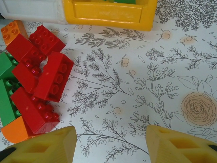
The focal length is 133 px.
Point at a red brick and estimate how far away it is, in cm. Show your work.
Position in the image: (51, 81)
Edges: (44, 100), (63, 54)
Apparent size = sqrt((63 - 44)^2 + (100 - 54)^2) = 50 px
Real size: about 6.3 cm
Depth = focal length * real size / apparent size = 133 * 6.3 / 50 = 16.8 cm
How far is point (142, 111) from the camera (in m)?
0.166
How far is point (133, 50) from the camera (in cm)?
19.0
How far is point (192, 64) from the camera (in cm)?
16.9
